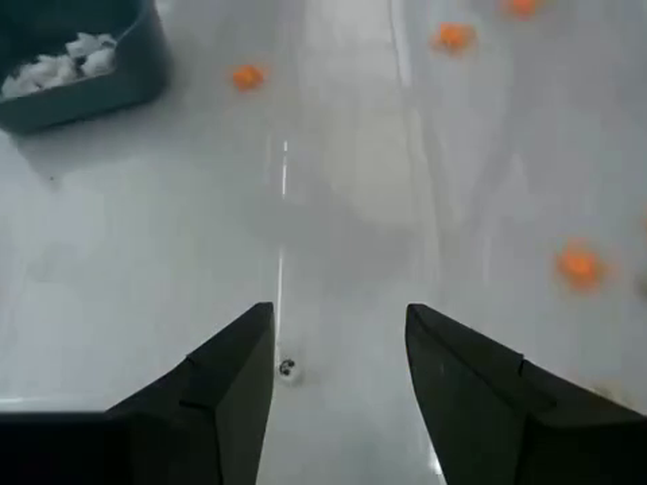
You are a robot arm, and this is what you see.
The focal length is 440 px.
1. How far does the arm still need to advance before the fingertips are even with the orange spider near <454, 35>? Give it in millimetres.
246 millimetres.
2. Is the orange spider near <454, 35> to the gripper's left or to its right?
Right.
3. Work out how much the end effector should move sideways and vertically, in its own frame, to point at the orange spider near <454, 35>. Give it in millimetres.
98 millimetres to the right; 91 millimetres up.
